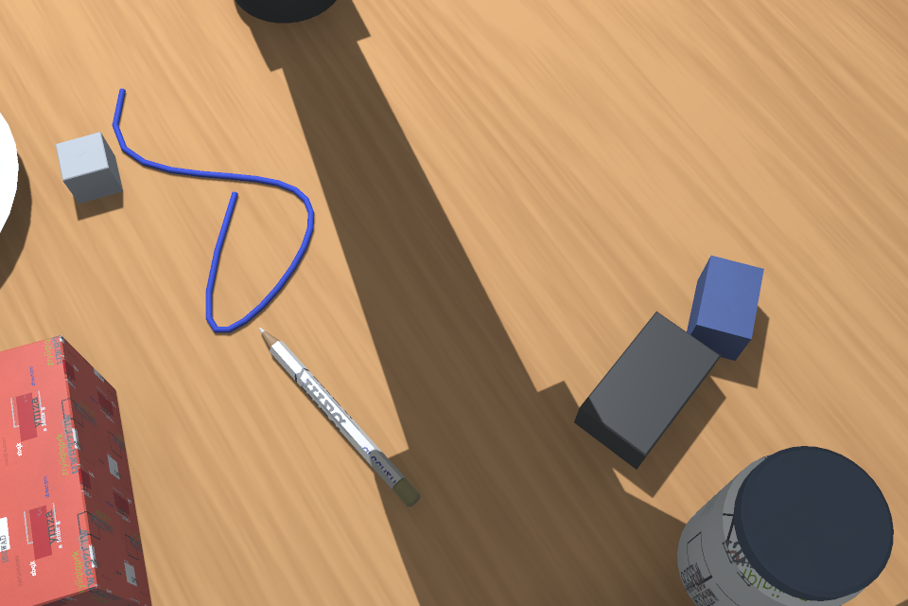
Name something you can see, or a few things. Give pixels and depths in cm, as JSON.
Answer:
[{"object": "pencil", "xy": [342, 420], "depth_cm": 48.8}, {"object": "cube", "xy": [89, 168], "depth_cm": 53.4}]

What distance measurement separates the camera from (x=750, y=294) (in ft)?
1.62

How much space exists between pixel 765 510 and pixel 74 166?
16.30 inches

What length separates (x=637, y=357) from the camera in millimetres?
483

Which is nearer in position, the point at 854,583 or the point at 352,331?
the point at 854,583

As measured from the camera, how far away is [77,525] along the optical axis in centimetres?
39.7

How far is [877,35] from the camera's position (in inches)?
23.85

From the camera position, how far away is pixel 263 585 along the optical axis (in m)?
0.46

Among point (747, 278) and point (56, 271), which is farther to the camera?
point (56, 271)

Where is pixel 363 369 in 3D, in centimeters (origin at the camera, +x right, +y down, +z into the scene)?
(-5.0, 3.7, 50.9)

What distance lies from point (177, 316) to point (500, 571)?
0.23m

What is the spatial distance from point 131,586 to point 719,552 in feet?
0.88

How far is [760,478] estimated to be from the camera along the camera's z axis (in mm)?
369

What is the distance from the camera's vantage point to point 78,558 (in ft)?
1.28

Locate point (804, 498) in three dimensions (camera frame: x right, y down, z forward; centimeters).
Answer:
(13.8, 7.7, 36.6)

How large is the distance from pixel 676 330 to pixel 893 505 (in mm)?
141

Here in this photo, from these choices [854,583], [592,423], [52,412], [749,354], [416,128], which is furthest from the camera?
[416,128]

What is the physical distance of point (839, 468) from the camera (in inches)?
14.59
